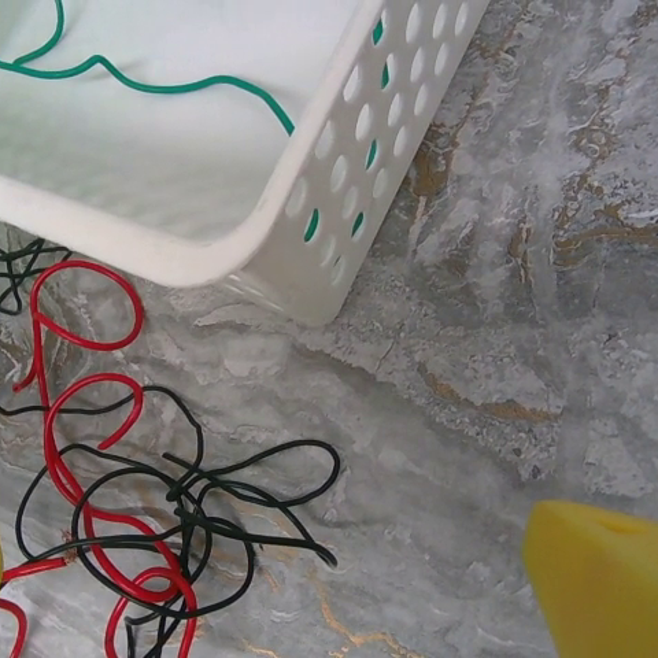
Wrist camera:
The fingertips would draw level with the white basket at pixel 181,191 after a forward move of 15 cm.
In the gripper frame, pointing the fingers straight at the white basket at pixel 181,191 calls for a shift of 3 cm to the left and 3 cm up.
